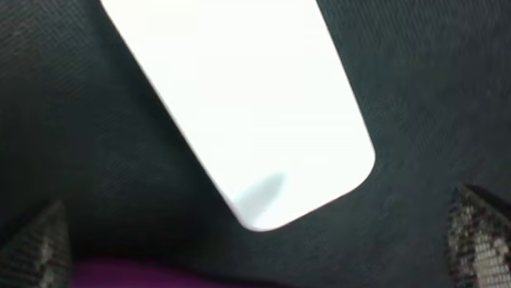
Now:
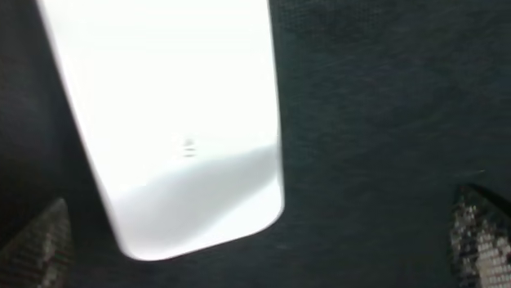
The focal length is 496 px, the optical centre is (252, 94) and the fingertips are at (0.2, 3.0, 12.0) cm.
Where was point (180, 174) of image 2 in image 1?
[279, 152]
